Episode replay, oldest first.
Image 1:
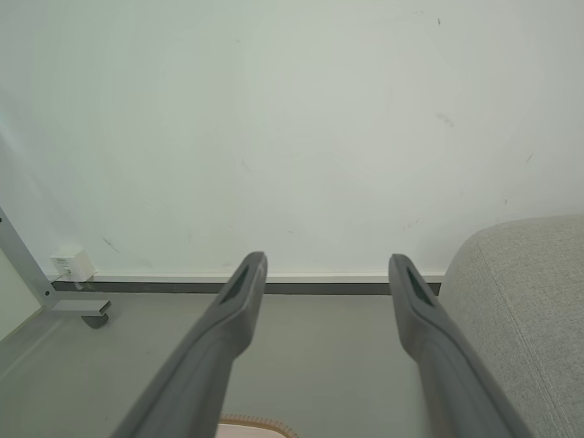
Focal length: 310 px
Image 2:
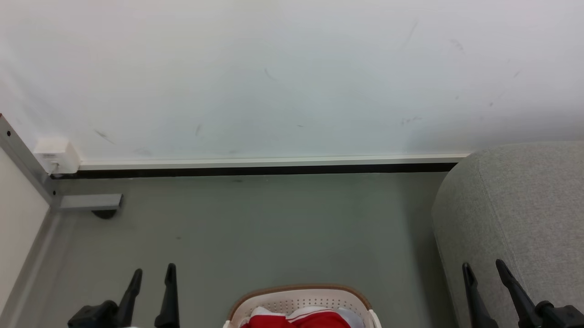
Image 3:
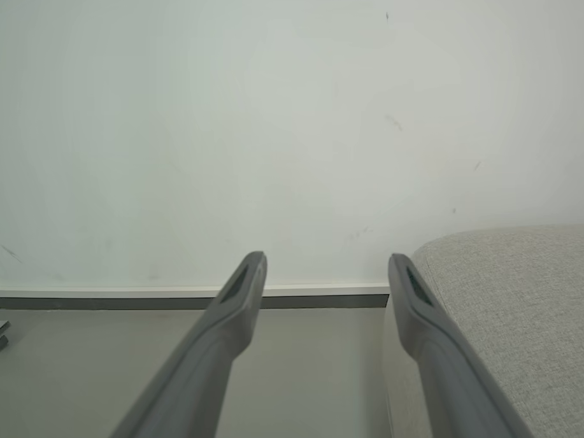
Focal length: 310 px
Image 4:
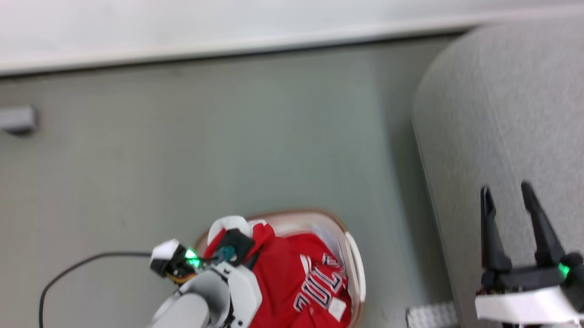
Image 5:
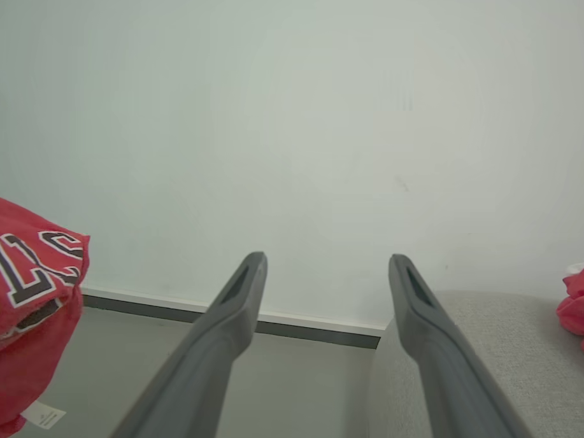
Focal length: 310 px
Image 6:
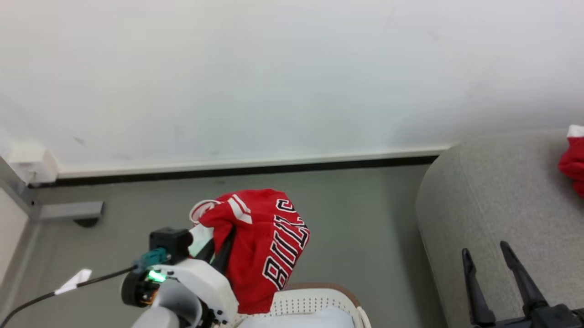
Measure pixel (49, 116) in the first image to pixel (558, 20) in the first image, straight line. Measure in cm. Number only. 105.8
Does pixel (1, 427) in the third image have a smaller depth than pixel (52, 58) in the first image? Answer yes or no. Yes.
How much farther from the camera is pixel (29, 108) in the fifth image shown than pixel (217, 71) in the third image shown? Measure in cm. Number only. 18.9
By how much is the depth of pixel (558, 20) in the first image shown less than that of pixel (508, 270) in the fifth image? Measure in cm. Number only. 19.2
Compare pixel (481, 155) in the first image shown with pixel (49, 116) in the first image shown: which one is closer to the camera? pixel (481, 155) in the first image shown
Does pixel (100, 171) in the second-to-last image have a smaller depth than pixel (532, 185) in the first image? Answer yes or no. No.
